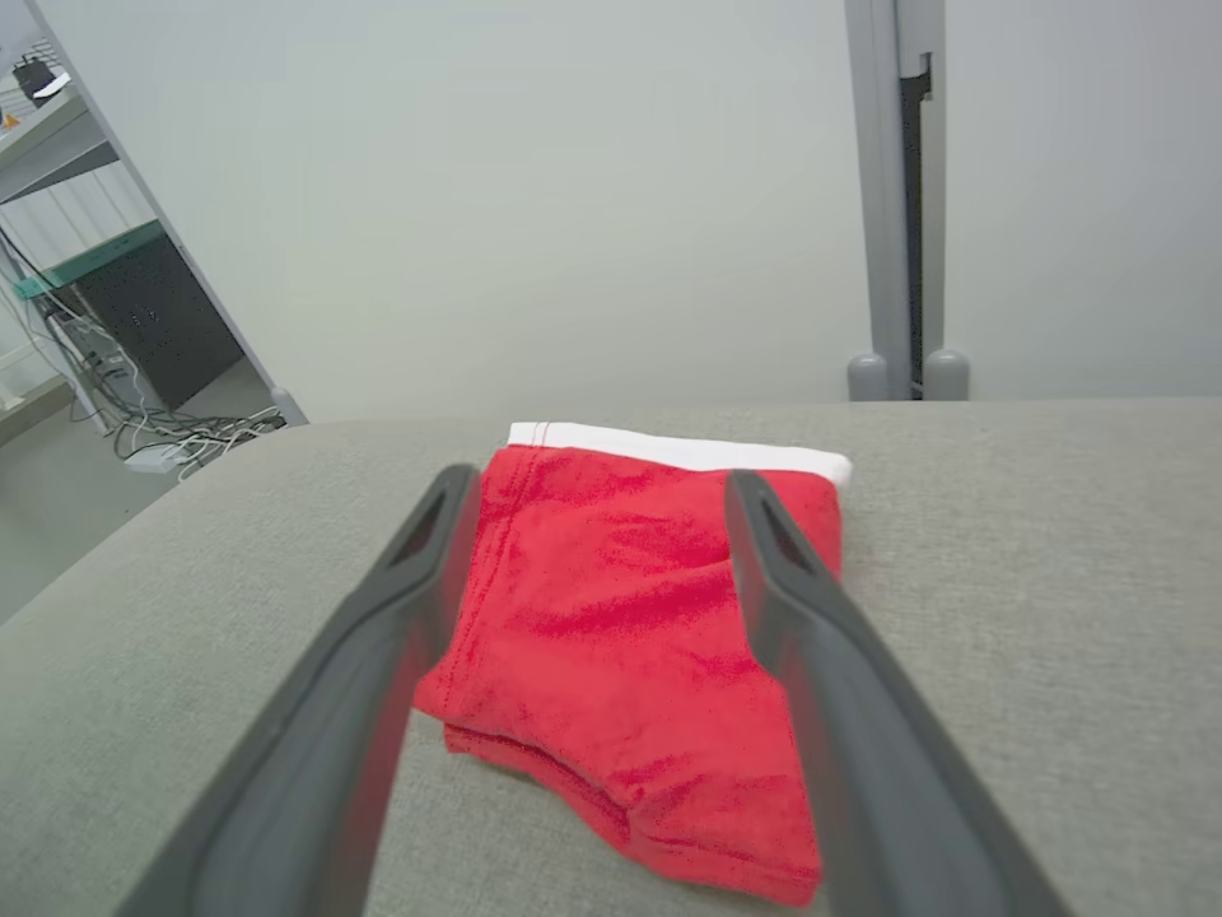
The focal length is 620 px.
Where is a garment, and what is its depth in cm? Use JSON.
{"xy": [597, 685], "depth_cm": 19.6}
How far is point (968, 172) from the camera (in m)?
0.503
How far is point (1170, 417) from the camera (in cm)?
29.5
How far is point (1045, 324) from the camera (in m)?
0.548
